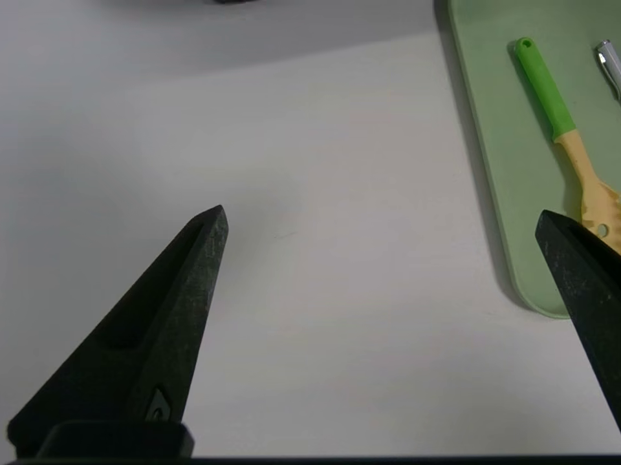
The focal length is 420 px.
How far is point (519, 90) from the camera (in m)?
0.307
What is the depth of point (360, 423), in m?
0.284
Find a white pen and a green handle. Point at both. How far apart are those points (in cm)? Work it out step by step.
White pen: pixel (609, 60), depth ≈ 30.5 cm
Green handle: pixel (528, 53), depth ≈ 30.0 cm
Difference across the image ≈ 6.3 cm
Depth difference = 30.5 − 30.0 = 0.5 cm
Straight-line distance = √(difference across the image² + depth difference²) = √(6.3² + 0.5²) = 6.3 cm
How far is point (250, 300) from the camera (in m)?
0.288
